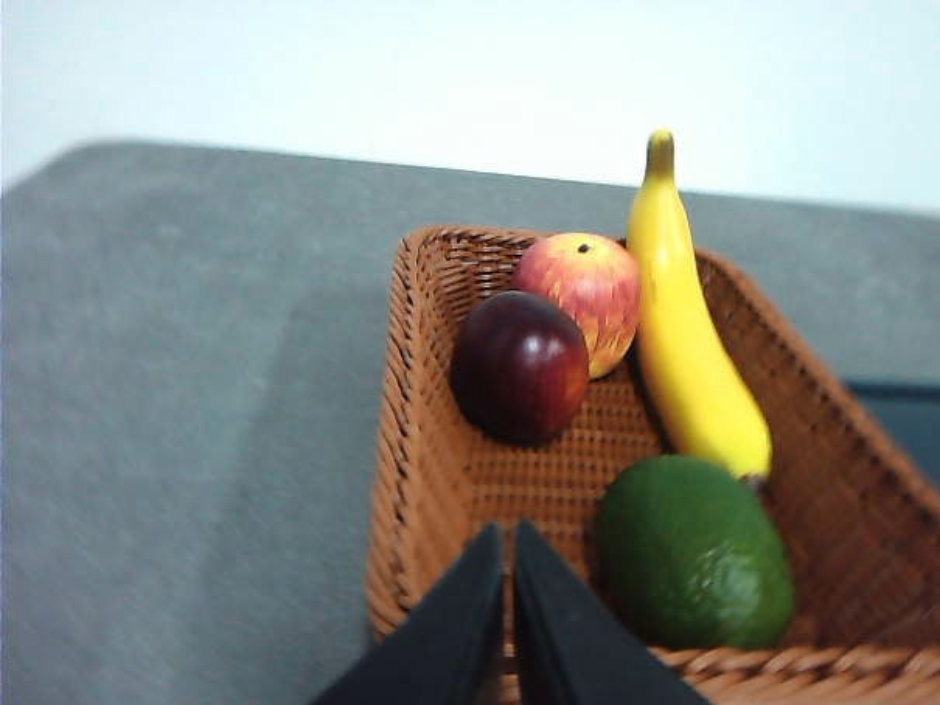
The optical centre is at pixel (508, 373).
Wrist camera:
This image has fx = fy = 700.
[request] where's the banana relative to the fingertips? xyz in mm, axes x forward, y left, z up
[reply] [187, -87, 13]
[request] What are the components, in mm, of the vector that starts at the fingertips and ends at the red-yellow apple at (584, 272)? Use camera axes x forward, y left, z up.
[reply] [222, -36, 79]
